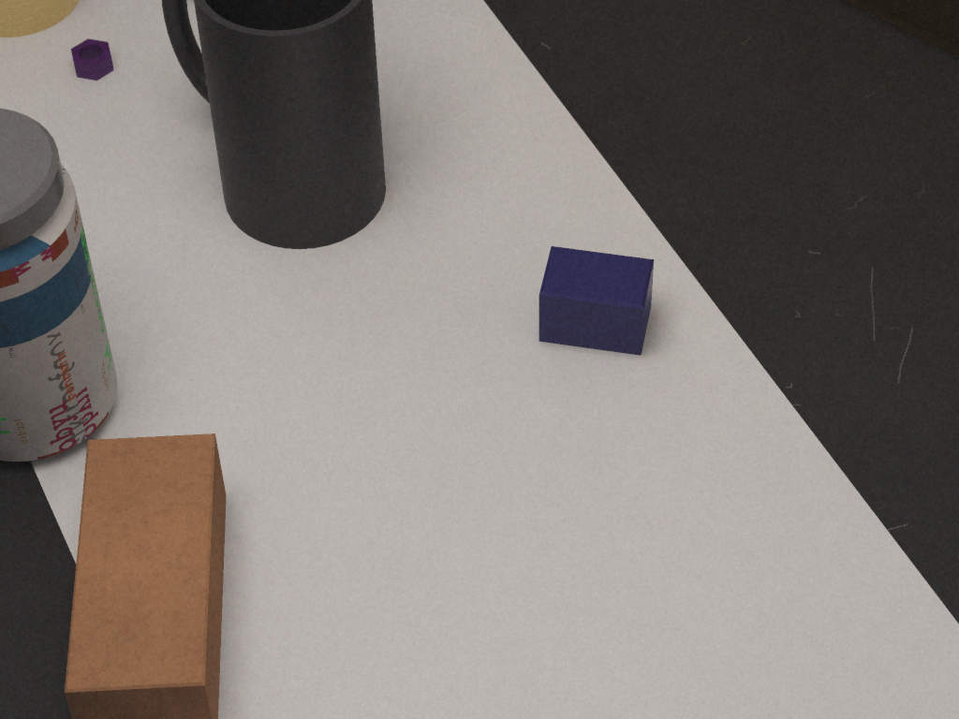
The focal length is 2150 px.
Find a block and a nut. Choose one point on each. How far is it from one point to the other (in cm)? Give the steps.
Block: at (596, 300), depth ~ 79.2 cm
Nut: at (92, 59), depth ~ 92.6 cm
Difference across the image ~ 23.6 cm
Depth difference = 92.6 - 79.2 = 13.4 cm
Straight-line distance = sqrt(difference across the image**2 + depth difference**2) = sqrt(23.6**2 + 13.4**2) = 27.1 cm
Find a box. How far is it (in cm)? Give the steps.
Position in the image: (148, 580)
Edge pixels: (75, 573), (222, 579)
Span in pixels = sqrt((222 - 75)**2 + (579 - 573)**2) = 147 px
True span ~ 5.0 cm
Distance = focal length * true span / span in pixels = 2150 * 5.0 / 147 = 73.1 cm
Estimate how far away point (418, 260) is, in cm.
84.5
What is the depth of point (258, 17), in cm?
83.7
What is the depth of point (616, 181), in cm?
87.2
